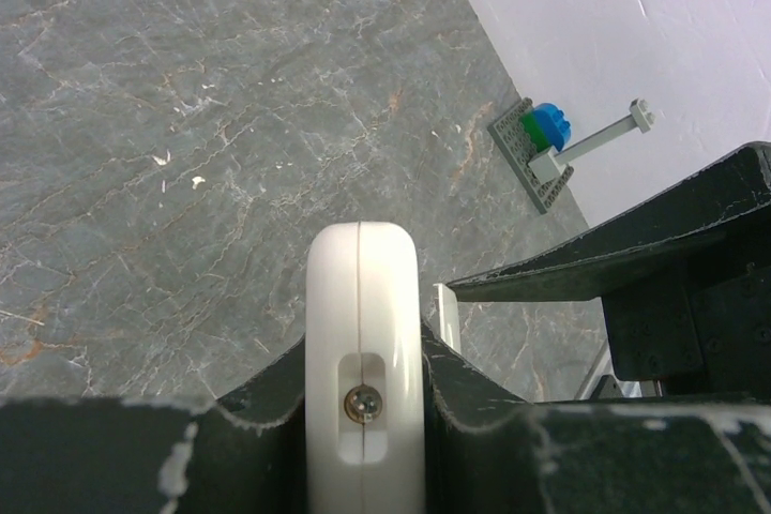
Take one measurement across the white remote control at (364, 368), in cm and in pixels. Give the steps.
True span: about 1.6 cm
Edges: (305, 370), (421, 367)
Span in the image = sqrt((421 - 305)^2 + (370 - 367)^2) = 116 px
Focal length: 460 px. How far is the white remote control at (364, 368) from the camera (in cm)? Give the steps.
Distance from the camera = focal length * true span / span in the image = 460 * 1.6 / 116 = 6.3 cm
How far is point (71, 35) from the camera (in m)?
0.28
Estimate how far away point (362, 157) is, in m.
0.41
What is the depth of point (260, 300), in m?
0.30
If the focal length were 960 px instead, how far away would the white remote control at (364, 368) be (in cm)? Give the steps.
Distance from the camera = focal length * true span / span in the image = 960 * 1.6 / 116 = 13.2 cm
